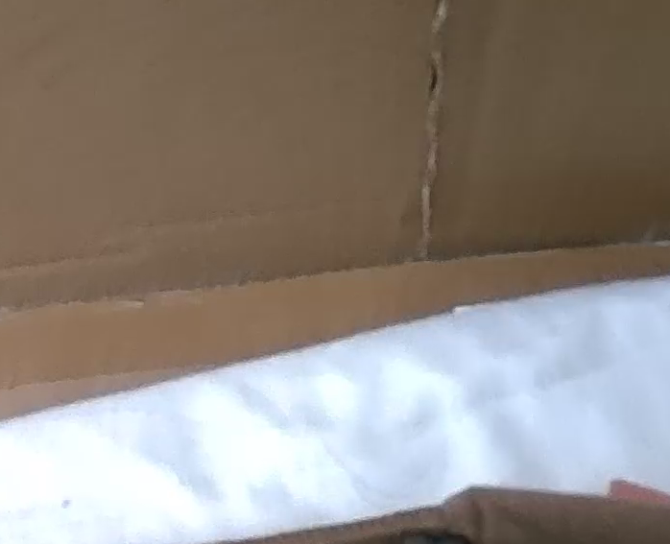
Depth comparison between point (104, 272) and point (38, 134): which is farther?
point (104, 272)
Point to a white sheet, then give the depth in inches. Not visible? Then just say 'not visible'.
(625, 380), 6.8 in
